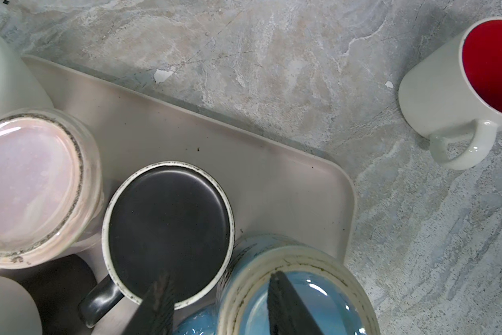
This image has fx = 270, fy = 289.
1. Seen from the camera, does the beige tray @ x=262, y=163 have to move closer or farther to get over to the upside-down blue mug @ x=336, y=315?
closer
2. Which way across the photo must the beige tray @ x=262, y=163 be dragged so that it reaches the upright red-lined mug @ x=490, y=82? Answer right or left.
right
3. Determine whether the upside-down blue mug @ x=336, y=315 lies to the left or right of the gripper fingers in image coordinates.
right
